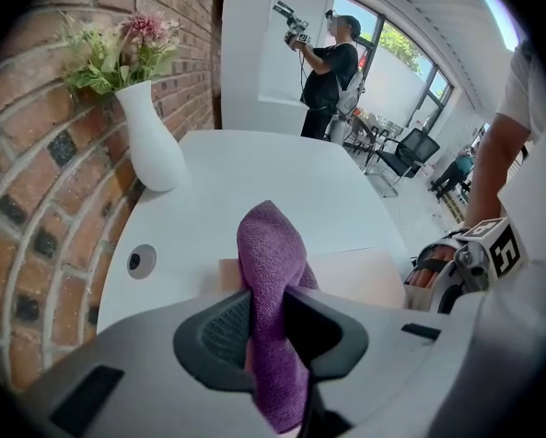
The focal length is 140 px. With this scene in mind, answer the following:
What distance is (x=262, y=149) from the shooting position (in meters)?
0.391

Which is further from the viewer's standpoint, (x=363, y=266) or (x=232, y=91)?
(x=232, y=91)

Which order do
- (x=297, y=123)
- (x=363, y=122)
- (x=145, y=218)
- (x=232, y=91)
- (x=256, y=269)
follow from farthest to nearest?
(x=363, y=122), (x=297, y=123), (x=232, y=91), (x=145, y=218), (x=256, y=269)

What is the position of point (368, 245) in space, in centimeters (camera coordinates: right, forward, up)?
(19.6, 25.3, -5.4)

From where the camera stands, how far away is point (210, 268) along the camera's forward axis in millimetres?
186

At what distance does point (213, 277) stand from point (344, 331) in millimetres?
181

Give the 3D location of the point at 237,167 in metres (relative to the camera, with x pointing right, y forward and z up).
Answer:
(-0.088, 0.325, 0.128)

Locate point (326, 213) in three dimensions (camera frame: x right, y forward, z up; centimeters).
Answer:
(11.2, 28.2, 1.2)

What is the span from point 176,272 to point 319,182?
14.04 inches

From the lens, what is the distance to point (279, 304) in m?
0.087

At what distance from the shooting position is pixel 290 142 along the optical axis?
1.477 ft

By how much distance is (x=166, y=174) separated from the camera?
0.735ft

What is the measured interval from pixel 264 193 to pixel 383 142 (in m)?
2.897

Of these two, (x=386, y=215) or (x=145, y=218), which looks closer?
(x=145, y=218)

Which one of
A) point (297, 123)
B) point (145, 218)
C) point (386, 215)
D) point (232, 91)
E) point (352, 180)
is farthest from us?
point (297, 123)

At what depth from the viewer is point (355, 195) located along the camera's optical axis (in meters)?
0.336

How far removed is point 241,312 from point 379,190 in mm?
2507

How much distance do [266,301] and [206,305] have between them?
0.039 m

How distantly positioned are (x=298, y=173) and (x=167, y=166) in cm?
29.7

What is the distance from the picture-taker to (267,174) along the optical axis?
12.78 inches

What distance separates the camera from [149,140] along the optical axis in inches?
6.65

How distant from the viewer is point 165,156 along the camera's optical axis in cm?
20.4

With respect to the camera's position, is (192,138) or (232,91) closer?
(192,138)
